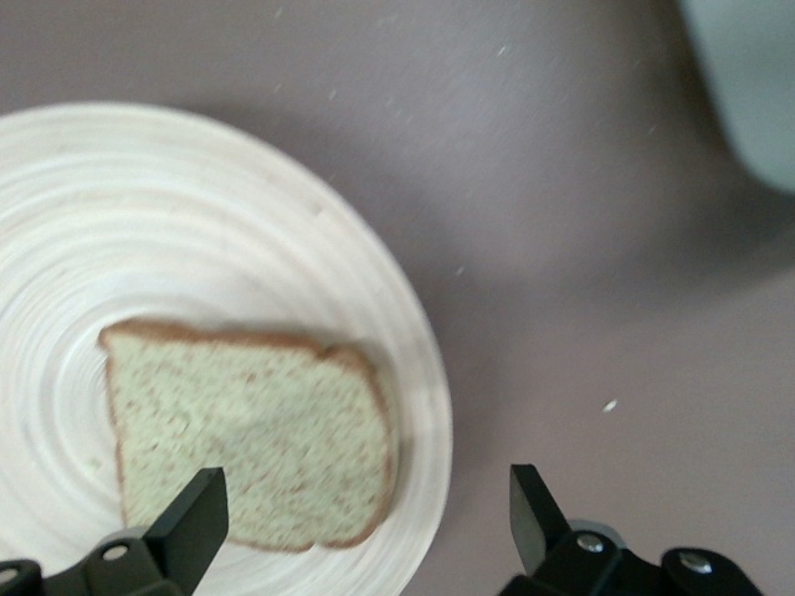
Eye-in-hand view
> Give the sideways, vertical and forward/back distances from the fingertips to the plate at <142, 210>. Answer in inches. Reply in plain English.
Estimate: 4.1 in left, 3.7 in up and 2.5 in forward.
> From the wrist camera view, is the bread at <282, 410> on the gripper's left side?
yes
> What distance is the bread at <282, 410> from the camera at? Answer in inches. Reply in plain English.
It's 8.9 in away.
